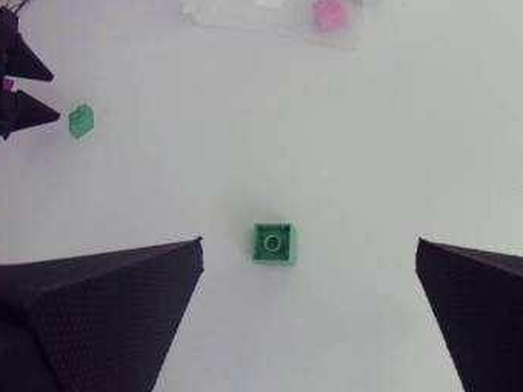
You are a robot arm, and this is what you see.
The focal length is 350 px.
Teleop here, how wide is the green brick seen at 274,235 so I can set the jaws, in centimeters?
3.6 centimeters
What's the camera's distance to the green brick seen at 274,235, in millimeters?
274 millimeters
